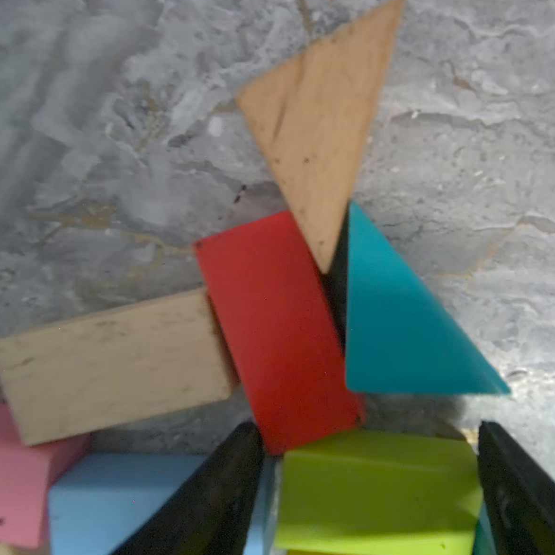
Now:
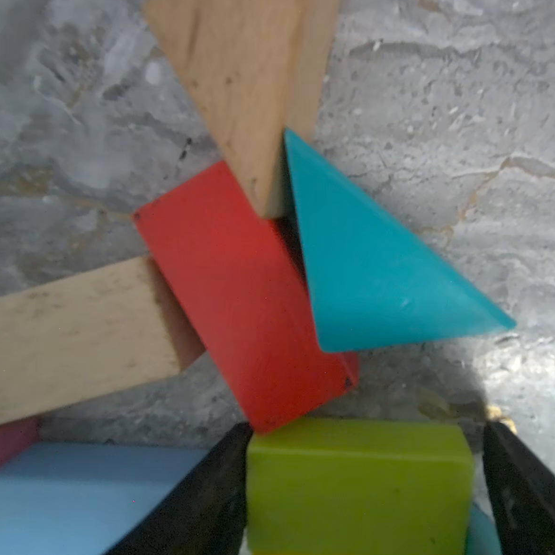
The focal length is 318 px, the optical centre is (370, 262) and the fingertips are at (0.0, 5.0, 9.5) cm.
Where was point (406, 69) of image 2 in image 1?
[438, 136]
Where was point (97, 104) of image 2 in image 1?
[162, 150]
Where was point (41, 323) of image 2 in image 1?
[107, 348]
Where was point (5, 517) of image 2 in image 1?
[66, 524]
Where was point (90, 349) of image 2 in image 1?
[149, 373]
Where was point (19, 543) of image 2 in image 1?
[76, 548]
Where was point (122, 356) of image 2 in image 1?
[178, 381]
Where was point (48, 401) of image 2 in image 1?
[106, 419]
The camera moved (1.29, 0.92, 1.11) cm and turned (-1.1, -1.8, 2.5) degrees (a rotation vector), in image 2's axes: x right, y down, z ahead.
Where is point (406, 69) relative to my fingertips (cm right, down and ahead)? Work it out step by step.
In image 1: (438, 136)
Lens distortion: small
Corrected for the turn = (438, 136) rotated by (1.1, 1.8, -2.5) degrees = (443, 125)
Shift in y = 125 − 69 = 56 px
Pixels from centre = 125 − 262 = -137 px
Depth = (focal length × move down − pixels from centre × move ahead) / shift = (318 × 0.92 − (-137) × 1.11) / 56 = (292.56 − (-152.07)) / 56 = 444.63 / 56 = 7.9 cm
Right of the camera ≈ 0.9 cm
Down from the camera ≈ -4.5 cm
Offset = (right, down, depth) − fingertips = (0.9, -4.5, 7.9) − (0.0, 5.0, 9.5) = (0.9, -9.5, -1.6) cm
Is that point where the fingertips would close? no
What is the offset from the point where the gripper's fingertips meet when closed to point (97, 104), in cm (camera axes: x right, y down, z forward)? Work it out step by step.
In image 1: (162, 150)
Lens distortion: small
Corrected for the turn = (162, 150) rotated by (1.1, 1.8, -2.5) degrees = (170, 154)
Shift in x = 170 − 97 = 73 px
Pixels from centre = 170 − 370 = -200 px
Depth = (focal length × move right − pixels from centre × move ahead) / shift = (318 × 1.29 − (-200) × 1.11) / 73 = (410.22 − (-222)) / 73 = 632.22 / 73 = 8.7 cm
Right of the camera ≈ -7.5 cm
Down from the camera ≈ -4.0 cm
Offset = (right, down, depth) − fingertips = (-7.5, -4.0, 8.7) − (0.0, 5.0, 9.5) = (-7.5, -9.0, -0.8) cm
Is that point where the fingertips would close? no
